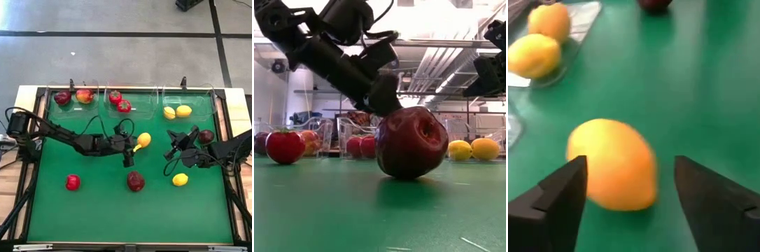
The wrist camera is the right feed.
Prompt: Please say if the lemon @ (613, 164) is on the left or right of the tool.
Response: Confirmed: left.

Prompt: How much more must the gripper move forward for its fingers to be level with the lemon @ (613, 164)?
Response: The lemon @ (613, 164): 0.032 m.

